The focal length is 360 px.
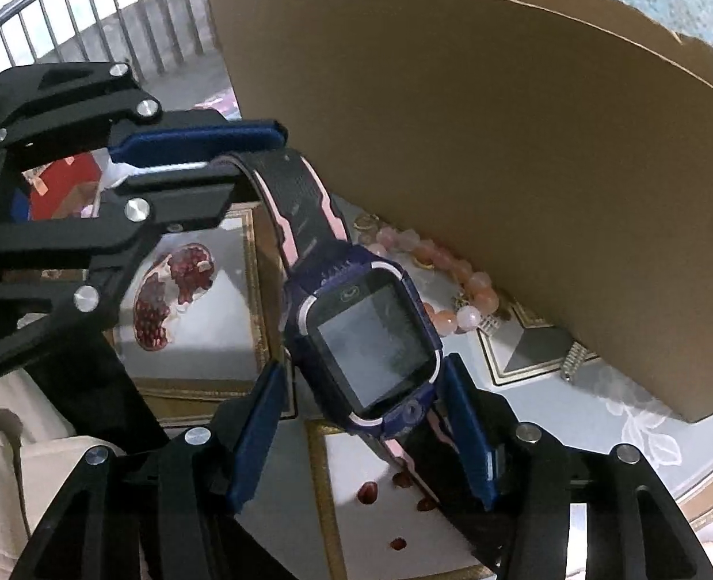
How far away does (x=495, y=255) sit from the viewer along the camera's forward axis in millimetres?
128

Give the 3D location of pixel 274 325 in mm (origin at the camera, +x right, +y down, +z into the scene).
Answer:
(-32, 14, 137)

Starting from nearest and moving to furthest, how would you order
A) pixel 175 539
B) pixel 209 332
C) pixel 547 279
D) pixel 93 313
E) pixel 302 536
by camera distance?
1. pixel 175 539
2. pixel 93 313
3. pixel 302 536
4. pixel 547 279
5. pixel 209 332

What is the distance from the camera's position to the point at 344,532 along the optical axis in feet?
0.302

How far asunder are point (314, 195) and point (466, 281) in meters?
0.074

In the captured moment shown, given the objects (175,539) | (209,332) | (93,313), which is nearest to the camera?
(175,539)

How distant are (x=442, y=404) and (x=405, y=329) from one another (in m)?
0.026

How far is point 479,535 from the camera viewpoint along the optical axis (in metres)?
0.084

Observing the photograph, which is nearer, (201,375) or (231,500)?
(231,500)

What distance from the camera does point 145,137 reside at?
0.296 ft

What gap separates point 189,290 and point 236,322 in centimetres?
3.4

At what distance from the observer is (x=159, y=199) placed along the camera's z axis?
0.283 ft

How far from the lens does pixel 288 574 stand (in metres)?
0.085

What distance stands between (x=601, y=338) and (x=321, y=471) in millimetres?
112

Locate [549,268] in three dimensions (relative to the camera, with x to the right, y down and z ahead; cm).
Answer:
(6.8, -0.7, 11.1)

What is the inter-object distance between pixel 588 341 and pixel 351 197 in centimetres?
12.6

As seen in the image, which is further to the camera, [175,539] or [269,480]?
[269,480]

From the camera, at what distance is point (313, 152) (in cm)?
16.3

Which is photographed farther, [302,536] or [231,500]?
[302,536]

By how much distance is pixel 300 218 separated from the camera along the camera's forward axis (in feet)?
0.315

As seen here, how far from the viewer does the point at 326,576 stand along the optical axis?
84 mm

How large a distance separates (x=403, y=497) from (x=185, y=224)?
10.5 cm

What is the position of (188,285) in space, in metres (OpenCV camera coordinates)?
(-0.079, -0.002, 0.154)
